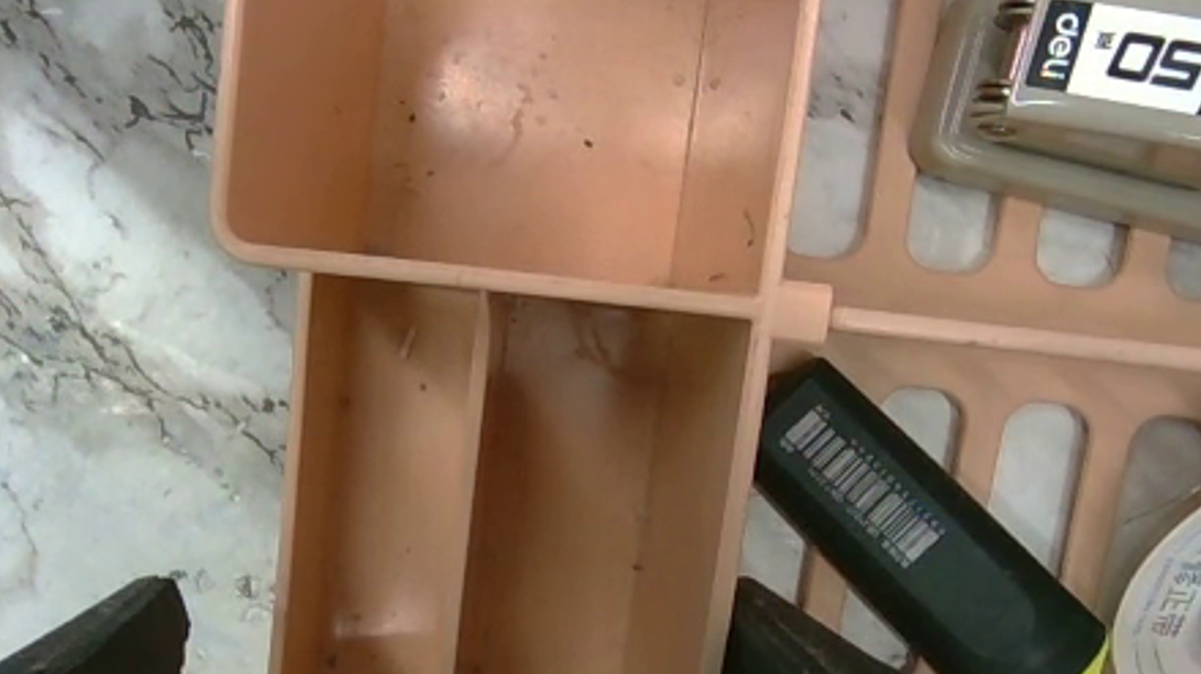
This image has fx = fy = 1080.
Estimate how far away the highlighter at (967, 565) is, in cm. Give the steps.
Actual size ~ 2.6 cm
Edges: (901, 632), (1003, 530)
Size in pixels = sqrt((1003 - 901)**2 + (632 - 530)**2) = 144 px
Distance = focal length * actual size / size in pixels = 1080 * 2.6 / 144 = 19.5 cm
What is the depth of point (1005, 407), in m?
0.20
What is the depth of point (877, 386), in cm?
20.2
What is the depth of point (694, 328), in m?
0.17
